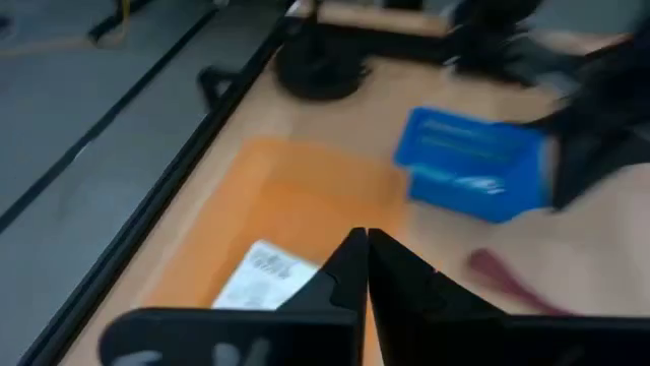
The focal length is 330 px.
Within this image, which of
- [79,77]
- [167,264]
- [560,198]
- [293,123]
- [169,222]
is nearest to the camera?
[560,198]

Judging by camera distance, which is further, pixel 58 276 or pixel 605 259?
pixel 58 276

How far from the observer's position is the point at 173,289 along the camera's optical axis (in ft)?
1.001

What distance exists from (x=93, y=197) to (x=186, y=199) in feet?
4.588

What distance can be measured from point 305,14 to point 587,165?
0.582 m

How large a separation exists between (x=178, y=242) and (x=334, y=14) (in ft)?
1.780

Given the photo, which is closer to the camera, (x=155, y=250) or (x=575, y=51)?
(x=155, y=250)

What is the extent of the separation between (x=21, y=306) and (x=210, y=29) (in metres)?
1.977

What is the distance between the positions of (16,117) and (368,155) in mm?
2302

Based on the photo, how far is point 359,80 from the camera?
52.8 cm

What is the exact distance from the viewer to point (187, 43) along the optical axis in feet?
7.439

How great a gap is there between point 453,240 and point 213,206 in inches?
10.41

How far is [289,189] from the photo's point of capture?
1.354 ft

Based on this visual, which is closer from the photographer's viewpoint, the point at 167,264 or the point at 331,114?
the point at 167,264

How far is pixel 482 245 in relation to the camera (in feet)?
1.195

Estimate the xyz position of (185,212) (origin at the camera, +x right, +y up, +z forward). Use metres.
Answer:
(-0.170, -0.031, 0.390)

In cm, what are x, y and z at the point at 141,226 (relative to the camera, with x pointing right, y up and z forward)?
(-20.5, -4.4, 36.0)

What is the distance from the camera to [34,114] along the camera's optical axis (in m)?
1.841

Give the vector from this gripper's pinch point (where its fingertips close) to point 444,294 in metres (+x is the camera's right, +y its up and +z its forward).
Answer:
(0.012, -0.002, -0.046)

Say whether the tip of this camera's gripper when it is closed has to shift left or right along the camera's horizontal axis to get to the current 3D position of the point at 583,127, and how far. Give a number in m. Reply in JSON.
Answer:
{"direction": "right", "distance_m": 0.181}

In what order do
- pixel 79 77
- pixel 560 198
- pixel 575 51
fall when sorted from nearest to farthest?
pixel 560 198, pixel 575 51, pixel 79 77

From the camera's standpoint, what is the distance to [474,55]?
53.3 cm

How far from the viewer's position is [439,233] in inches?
14.74

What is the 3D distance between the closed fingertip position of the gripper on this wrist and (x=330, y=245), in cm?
26.1

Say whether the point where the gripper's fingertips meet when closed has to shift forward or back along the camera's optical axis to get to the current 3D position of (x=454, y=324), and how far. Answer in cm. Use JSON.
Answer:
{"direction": "back", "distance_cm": 6.3}

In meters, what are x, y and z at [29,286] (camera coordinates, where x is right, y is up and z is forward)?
(-1.134, -0.379, 1.238)

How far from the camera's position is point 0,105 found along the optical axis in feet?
6.220
